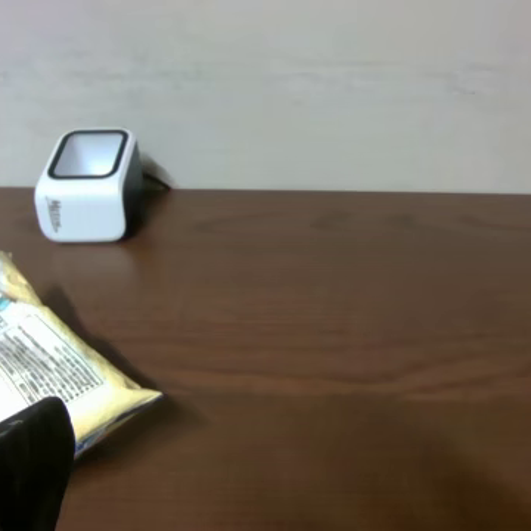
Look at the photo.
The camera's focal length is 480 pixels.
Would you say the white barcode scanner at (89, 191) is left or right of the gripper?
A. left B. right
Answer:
A
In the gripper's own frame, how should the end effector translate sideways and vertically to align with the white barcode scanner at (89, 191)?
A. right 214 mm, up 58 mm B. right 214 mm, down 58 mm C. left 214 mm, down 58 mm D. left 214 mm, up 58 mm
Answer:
C
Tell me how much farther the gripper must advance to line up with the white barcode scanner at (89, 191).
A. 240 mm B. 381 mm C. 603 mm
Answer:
B
